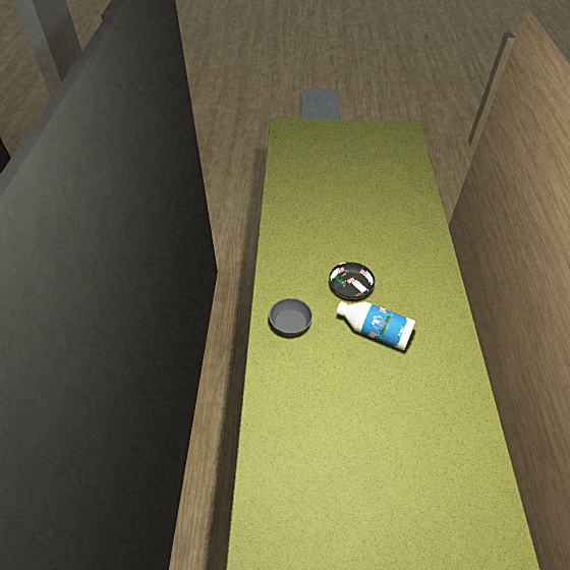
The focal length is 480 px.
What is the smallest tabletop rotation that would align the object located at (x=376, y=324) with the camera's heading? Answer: approximately 63 degrees
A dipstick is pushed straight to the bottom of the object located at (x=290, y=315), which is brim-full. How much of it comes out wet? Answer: approximately 1 inch
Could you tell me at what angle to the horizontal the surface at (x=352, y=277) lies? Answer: approximately 2 degrees
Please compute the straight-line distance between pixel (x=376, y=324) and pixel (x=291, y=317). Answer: approximately 8 inches
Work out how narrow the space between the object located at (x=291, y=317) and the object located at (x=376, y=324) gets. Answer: approximately 2 inches
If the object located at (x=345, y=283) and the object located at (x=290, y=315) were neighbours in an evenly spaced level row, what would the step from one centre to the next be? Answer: approximately 7 inches
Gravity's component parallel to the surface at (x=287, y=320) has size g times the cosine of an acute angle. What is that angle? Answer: approximately 90 degrees
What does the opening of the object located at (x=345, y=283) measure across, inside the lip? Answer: approximately 4 inches
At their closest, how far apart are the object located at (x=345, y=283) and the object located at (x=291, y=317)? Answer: approximately 3 inches
